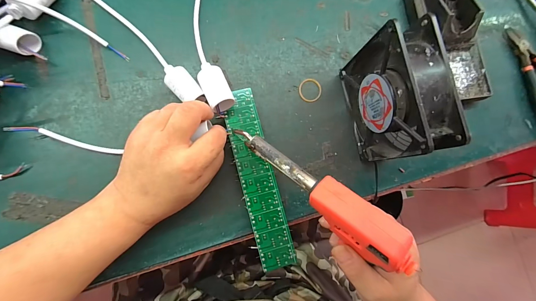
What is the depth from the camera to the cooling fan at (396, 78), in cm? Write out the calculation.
Edge pixels: (388, 20), (423, 154)
Physical size parallel to the image plane ≈ 14.7 cm
Size in the image = √((423 - 388)² + (154 - 20)²) = 138 px
Focal length ≈ 260 px
Distance = focal length × physical size / size in the image = 260 × 14.7 / 138 = 27.7 cm
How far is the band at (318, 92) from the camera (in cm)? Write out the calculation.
Edge pixels: (310, 78), (310, 102)
Physical size parallel to the image plane ≈ 3.1 cm
Size in the image = 102 - 78 = 24 px
Distance = focal length × physical size / size in the image = 260 × 3.1 / 24 = 33.6 cm
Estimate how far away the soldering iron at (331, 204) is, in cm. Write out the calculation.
Edge pixels: (240, 130), (411, 274)
Physical size parallel to the image plane ≈ 20.2 cm
Size in the image = √((411 - 240)² + (274 - 130)²) = 224 px
Distance = focal length × physical size / size in the image = 260 × 20.2 / 224 = 23.4 cm
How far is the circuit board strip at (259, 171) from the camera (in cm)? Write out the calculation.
Edge pixels: (234, 91), (281, 268)
Physical size parallel to the image plane ≈ 20.7 cm
Size in the image = √((281 - 234)² + (268 - 91)²) = 183 px
Distance = focal length × physical size / size in the image = 260 × 20.7 / 183 = 29.4 cm
